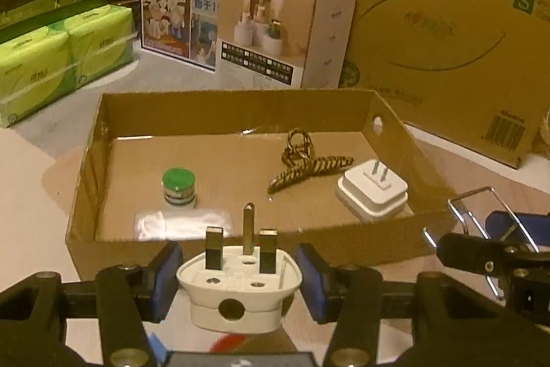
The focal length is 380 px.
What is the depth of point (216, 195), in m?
0.38
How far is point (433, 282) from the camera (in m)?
0.09
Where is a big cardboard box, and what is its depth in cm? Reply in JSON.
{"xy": [452, 15], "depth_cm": 40.7}
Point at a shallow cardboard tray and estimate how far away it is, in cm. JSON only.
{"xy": [344, 249], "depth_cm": 28.8}
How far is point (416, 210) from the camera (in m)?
0.37
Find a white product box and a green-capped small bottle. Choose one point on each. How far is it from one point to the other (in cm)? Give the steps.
White product box: pixel (285, 29), depth ≈ 40.7 cm
Green-capped small bottle: pixel (178, 187), depth ≈ 33.6 cm
Gap in the image plane ≈ 20.3 cm
Depth gap = 40.7 - 33.6 = 7.1 cm
Total distance = √(gap in the image plane² + depth gap²) = √(20.3² + 7.1²) = 21.5 cm
